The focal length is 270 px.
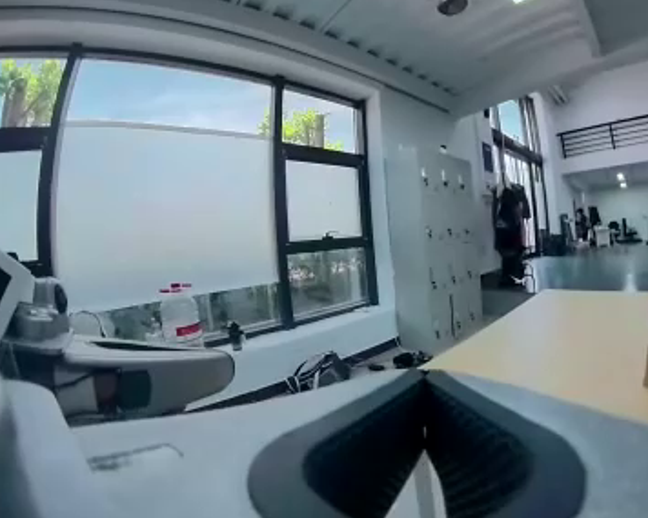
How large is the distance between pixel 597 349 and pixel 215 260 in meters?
2.253

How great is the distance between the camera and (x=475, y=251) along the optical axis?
8.149ft

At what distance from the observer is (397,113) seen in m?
2.531

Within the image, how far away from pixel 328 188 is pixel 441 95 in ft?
5.998

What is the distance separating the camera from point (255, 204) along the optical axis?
227.3 centimetres

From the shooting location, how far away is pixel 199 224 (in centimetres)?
209.4

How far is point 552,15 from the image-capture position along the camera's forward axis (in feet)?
3.905

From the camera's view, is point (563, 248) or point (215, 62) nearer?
point (215, 62)

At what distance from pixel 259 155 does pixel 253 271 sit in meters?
0.923

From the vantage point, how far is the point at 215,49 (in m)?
1.821

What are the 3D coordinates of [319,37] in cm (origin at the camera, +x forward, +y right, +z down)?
(197.4, -17.4, -182.2)

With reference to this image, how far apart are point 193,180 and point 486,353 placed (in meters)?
2.154

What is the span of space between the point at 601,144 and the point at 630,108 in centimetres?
84.7

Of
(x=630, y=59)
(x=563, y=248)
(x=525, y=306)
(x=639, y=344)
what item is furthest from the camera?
(x=563, y=248)

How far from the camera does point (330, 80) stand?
227.3 centimetres

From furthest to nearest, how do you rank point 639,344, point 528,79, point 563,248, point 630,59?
point 563,248 > point 528,79 > point 630,59 > point 639,344

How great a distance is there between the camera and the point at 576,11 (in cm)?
94.9

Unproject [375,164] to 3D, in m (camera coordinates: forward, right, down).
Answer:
(2.545, 0.462, -0.911)

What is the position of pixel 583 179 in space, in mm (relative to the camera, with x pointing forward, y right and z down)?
(3273, 4463, -1411)

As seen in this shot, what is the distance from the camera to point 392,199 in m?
2.391

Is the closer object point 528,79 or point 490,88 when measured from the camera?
point 528,79

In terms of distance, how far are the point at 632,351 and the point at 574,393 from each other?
226mm

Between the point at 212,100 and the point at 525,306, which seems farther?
the point at 212,100
